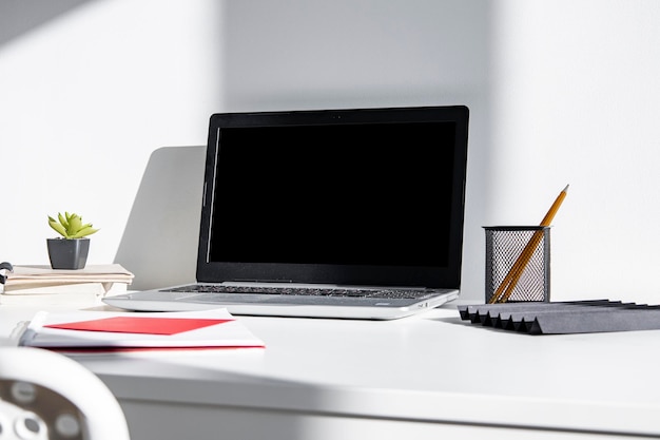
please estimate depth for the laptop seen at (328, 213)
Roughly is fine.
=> 162 cm
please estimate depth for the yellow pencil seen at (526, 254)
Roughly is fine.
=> 146 cm
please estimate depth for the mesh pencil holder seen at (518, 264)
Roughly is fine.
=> 146 cm
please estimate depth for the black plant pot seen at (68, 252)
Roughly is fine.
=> 163 cm
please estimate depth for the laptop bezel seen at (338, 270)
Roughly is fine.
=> 160 cm
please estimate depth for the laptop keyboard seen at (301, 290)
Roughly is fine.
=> 153 cm
